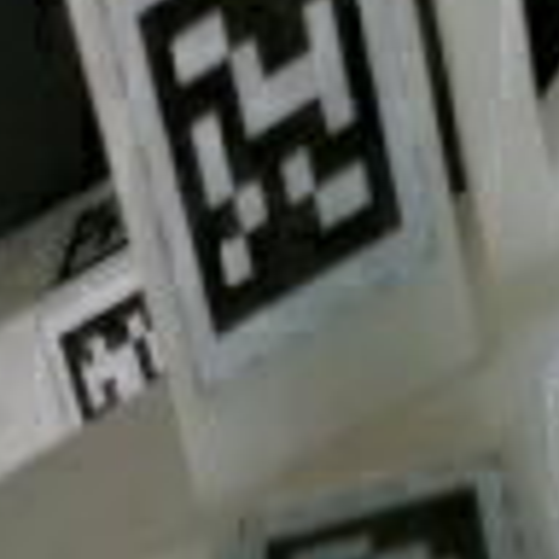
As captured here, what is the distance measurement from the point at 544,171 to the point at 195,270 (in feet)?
0.13

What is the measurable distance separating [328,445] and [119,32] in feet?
0.11

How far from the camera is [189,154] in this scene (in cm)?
9.5

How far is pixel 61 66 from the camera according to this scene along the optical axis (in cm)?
19.3

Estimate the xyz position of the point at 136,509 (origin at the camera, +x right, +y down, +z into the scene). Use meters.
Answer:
(-0.016, 0.015, 0.107)

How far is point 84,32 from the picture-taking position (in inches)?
3.65

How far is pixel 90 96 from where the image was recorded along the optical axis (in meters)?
0.19

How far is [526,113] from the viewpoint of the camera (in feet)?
0.33

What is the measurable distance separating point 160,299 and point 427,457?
0.03m

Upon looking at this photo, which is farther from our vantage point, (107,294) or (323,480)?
(107,294)

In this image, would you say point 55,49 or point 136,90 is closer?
point 136,90

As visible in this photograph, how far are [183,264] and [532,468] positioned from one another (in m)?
0.04

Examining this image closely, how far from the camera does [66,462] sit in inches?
4.82

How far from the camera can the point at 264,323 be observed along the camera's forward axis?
98mm

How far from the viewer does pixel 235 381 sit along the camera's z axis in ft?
0.33

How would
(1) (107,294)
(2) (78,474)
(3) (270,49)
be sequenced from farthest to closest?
1. (1) (107,294)
2. (2) (78,474)
3. (3) (270,49)

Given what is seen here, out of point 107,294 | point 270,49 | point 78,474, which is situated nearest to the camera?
point 270,49

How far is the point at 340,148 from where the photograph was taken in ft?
0.31

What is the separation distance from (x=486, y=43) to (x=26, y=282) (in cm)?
11.1

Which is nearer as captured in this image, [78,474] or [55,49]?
[78,474]

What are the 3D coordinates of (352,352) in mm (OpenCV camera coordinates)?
(8, 4, 97)

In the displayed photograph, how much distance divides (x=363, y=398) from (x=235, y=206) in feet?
0.06

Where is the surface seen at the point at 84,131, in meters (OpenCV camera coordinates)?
(-0.041, -0.018, 0.195)
